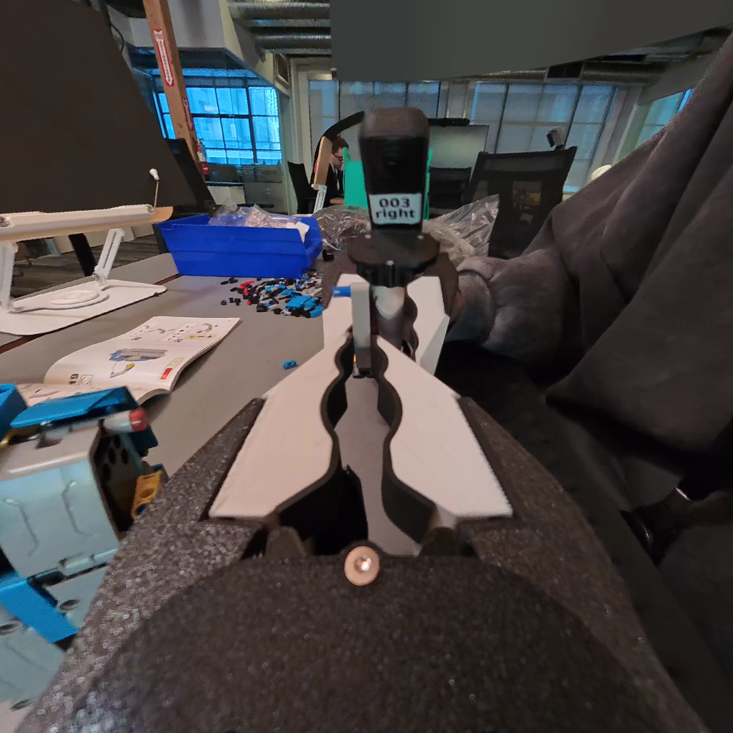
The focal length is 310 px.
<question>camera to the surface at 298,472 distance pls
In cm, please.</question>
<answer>The surface at 298,472 sits about 7.2 centimetres away.</answer>
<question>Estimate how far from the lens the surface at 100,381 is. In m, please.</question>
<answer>Close to 0.303 metres.</answer>
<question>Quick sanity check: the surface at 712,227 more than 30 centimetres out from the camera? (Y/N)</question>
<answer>N</answer>
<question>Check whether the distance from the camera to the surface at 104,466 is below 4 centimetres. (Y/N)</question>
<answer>N</answer>
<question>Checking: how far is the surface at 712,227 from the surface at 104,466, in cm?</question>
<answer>Straight line: 32.3 centimetres.</answer>
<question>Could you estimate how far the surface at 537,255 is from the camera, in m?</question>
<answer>The depth is 0.334 metres.</answer>
